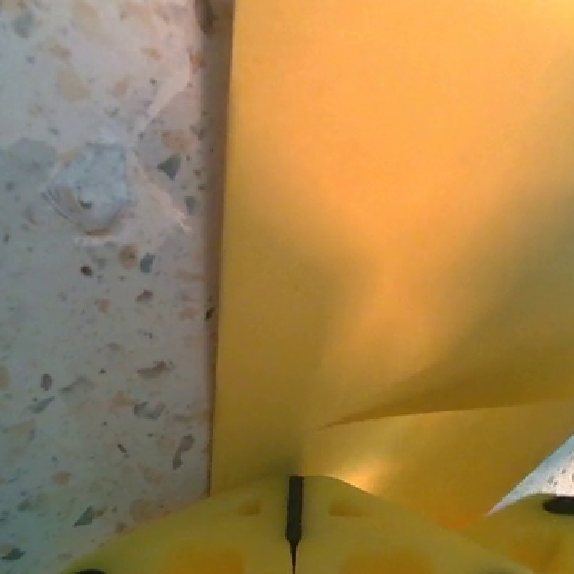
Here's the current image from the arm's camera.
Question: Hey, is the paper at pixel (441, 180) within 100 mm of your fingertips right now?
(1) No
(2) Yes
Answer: (2)

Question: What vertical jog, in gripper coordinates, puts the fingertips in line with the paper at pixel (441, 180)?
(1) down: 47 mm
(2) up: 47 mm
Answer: (2)

